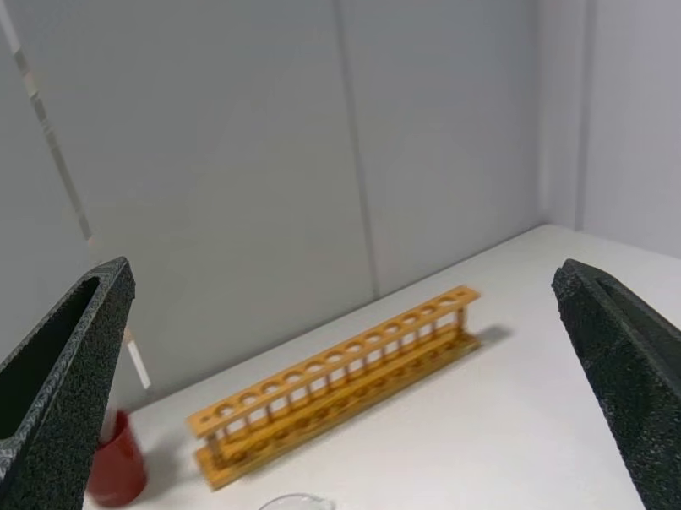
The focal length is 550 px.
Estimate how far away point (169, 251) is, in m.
0.73
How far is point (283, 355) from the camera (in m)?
0.82
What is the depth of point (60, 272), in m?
0.68
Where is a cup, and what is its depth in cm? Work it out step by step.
Position in the image: (117, 468)
Edges: (111, 509), (130, 424)
Apparent size = √((130 − 111)² + (509 − 424)²) = 87 px
Physical size ≈ 10.2 cm
Depth = focal length × physical size ÷ apparent size = 550 × 10.2 ÷ 87 = 64.5 cm
